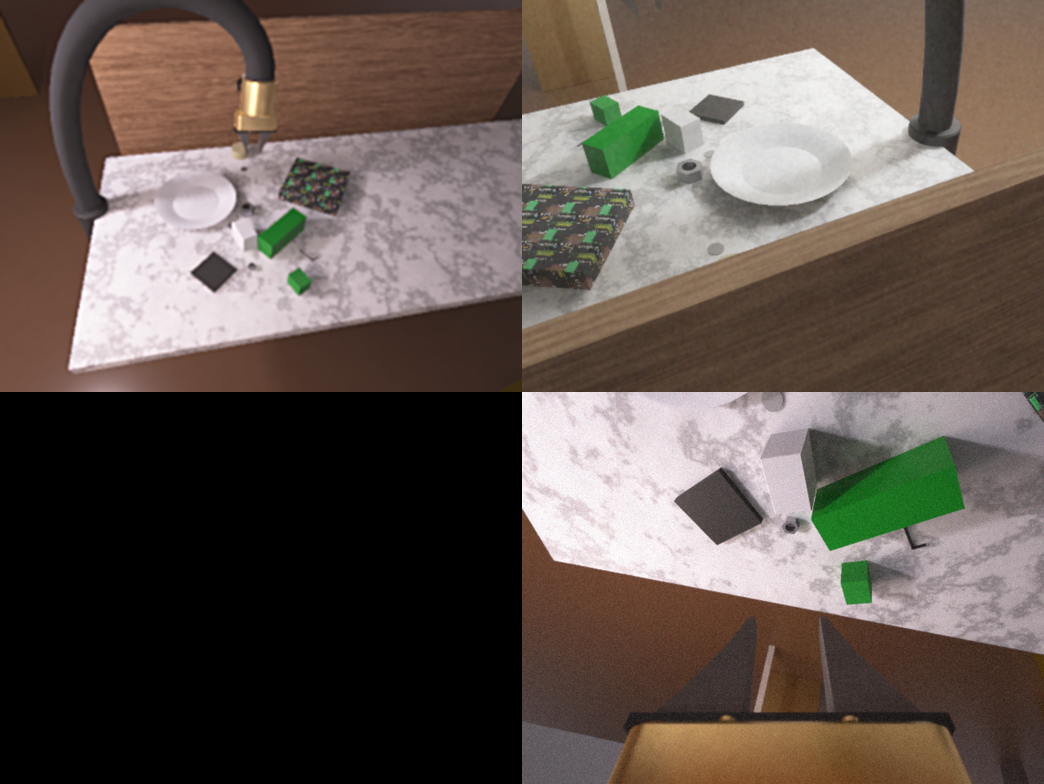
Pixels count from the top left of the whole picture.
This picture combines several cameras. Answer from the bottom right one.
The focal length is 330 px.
> For pixel 723,465 and the coin at 772,401, how much farther from the camera is the first? Reply in plain English.
The additional distance from the camera to pixel 723,465, beyond the coin at 772,401, is 2.4 inches.
> Do you think the tile at 719,507 or pixel 780,667 is closer to the camera? Reply in plain English.
When the tile at 719,507 and pixel 780,667 are compared by distance to the camera, the closer is the tile at 719,507.
> I want to know how far the block at 789,471 is from the camera. Reply in plain English.
The photo places the block at 789,471 at a depth of 12.0 inches.
> Find out if the hex key at 910,540 is farther than 10 inches from the camera
Answer yes or no.
Yes.
